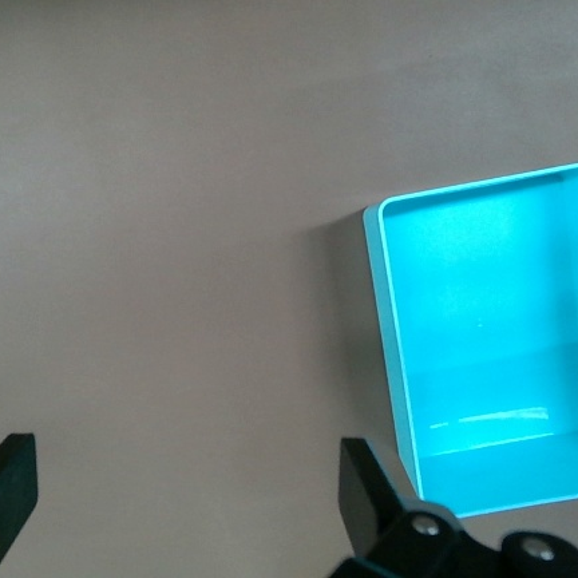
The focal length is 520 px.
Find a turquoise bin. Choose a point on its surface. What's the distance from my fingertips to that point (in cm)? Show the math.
Where the fingertips would meet: at (192, 447), depth ≈ 16.4 cm
Turquoise bin: at (513, 282), depth ≈ 58.1 cm
Forward = object depth - fingertip depth = 58.1 - 16.4 = 41.7 cm
Right of the fingertips ≈ 33.4 cm
Down from the fingertips ≈ -3.3 cm
Straight-line distance = sqrt(forward^2 + right^2 + down^2) = sqrt(41.7^2 + 33.4^2 + (-3.3)^2) = 53.5 cm
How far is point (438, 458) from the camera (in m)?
0.599
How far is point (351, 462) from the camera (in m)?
0.132
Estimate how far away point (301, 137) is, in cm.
56.4
